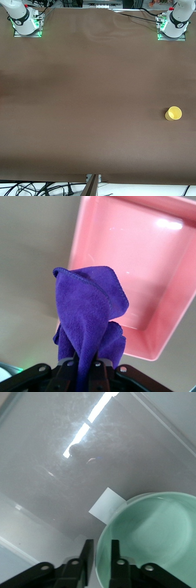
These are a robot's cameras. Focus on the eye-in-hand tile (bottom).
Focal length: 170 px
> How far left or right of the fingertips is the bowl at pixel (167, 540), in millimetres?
From here, 74 millimetres right.
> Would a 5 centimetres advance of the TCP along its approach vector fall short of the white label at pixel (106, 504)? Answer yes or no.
no
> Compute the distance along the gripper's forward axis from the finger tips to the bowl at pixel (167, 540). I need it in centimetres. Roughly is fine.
Close to 3 centimetres.
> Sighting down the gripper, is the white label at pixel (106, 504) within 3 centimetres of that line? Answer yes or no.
no
